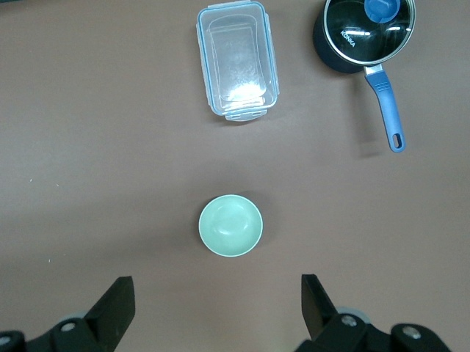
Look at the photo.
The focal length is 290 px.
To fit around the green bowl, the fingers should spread 138 mm.
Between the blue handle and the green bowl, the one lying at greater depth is the green bowl.
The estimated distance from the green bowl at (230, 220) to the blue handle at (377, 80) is 412 mm.
